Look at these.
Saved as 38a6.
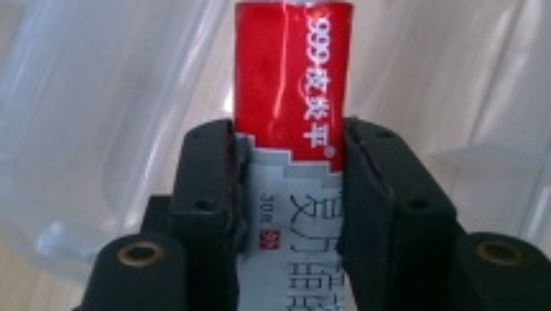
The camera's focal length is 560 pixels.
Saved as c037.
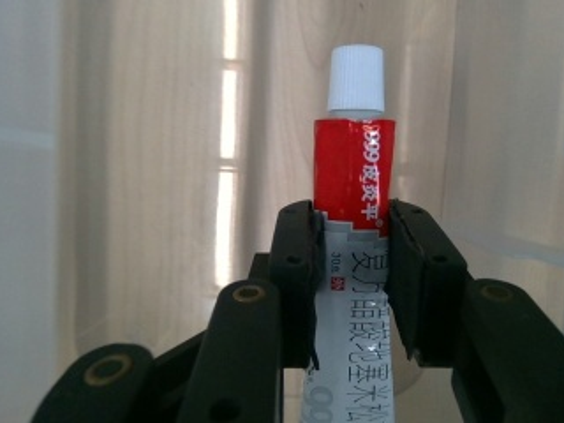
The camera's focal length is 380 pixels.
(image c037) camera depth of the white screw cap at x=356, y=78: 9.1 cm
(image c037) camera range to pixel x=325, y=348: 9.6 cm
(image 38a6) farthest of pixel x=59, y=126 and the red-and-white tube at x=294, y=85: pixel x=59, y=126
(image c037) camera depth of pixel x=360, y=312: 9.5 cm
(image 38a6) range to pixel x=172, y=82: 29.8 cm
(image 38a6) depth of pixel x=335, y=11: 9.4 cm
